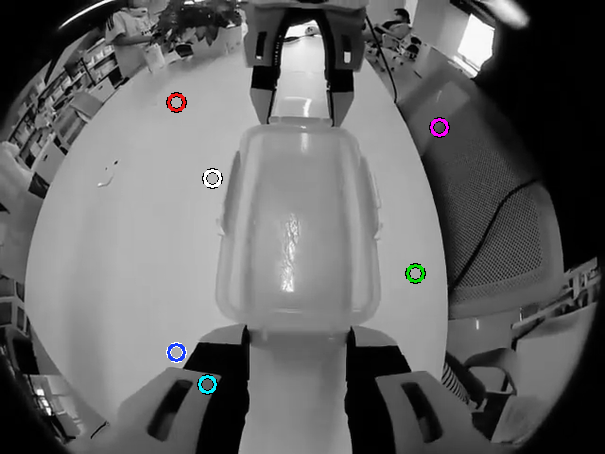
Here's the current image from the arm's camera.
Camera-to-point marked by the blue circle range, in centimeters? Looks like 16.7 cm.
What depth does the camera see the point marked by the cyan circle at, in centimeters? The camera is 5.1 cm from the point marked by the cyan circle.
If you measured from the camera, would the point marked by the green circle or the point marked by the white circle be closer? It looks like the point marked by the green circle is nearer.
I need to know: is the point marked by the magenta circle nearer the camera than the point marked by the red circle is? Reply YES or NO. YES.
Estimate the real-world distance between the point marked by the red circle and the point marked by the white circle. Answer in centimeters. Roughly 31.1 cm in a straight line.
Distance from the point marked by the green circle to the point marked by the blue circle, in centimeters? ~29.4 cm
